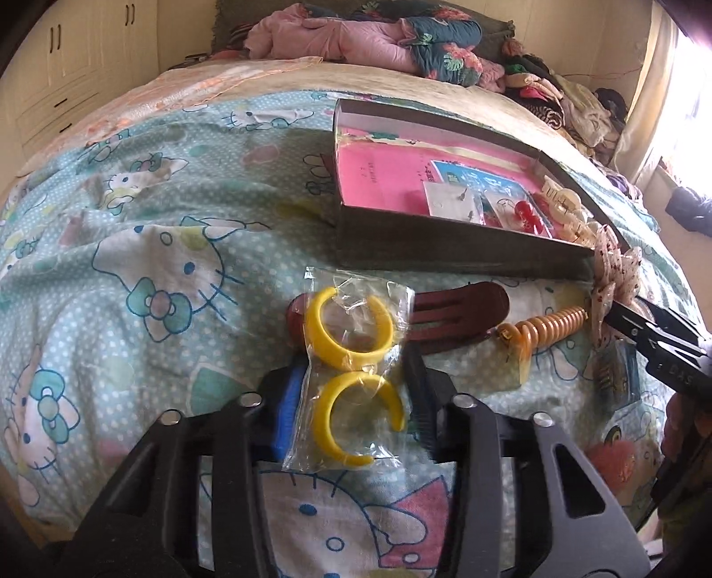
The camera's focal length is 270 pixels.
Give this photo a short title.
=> Gripper Holding Yellow Hoops
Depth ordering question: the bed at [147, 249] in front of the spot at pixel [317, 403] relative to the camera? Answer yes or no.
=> no
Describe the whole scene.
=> A black gripper holds a clear packet with two yellow hoops over a bed with a Hello Kitty sheet. An open box of small accessories and some hair clips lie on the bed. Bedding and a pile of clothes are at the back, near a bright window.
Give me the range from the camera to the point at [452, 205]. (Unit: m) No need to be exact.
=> It's about 0.18 meters away.
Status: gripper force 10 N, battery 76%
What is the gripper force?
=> 10 N
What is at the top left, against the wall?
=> White cabinets with dark handles
